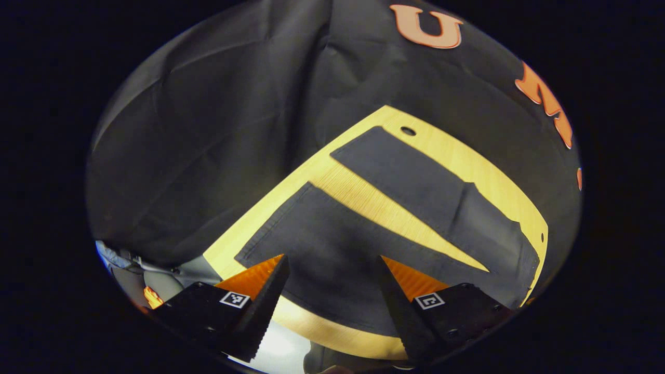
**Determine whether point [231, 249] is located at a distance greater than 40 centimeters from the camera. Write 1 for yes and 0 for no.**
0

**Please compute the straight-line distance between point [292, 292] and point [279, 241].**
8.9 centimeters

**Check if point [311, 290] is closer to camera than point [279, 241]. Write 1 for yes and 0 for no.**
1

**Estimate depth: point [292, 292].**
18.3 centimeters

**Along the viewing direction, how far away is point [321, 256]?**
22.2 centimeters

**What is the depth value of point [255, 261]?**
20.6 centimeters

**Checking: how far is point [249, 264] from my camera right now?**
20.1 centimeters

